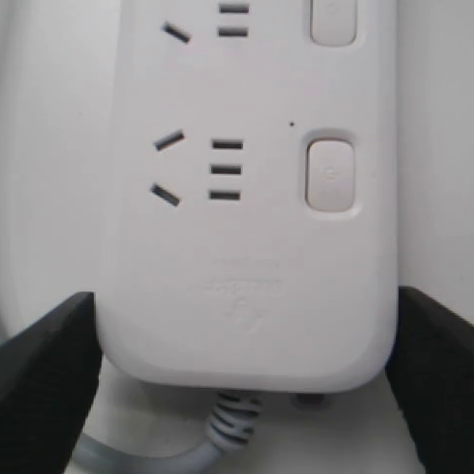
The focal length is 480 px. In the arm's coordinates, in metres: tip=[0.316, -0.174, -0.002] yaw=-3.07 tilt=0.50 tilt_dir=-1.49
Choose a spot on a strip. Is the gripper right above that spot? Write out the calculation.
Strip: at (241, 248)
Going straight down, the gripper lands at: (245, 344)
Gap right in the image ≈ 0.000 m
Gap up in the image ≈ 0.023 m
Image right, in the arm's axes = (cos(yaw), sin(yaw)) = (cos(-3.07), sin(-3.07)) = (-0.997, -0.072)
Image up, in the arm's axes = (-sin(yaw), cos(yaw)) = (0.072, -0.997)
Move = gap right * image right + gap up * image up = 0.000 * (-0.997, -0.072) + 0.023 * (0.072, -0.997) = (0.002, -0.023) m
Target = tip + move = (0.316, -0.174) + (0.002, -0.023) = (0.318, -0.197) m
Length of the move = sqrt(0.002^2 + (-0.023)^2) = 0.023 m
Lined up (within 0.02 m)? 0.023 >= 0.02, so no
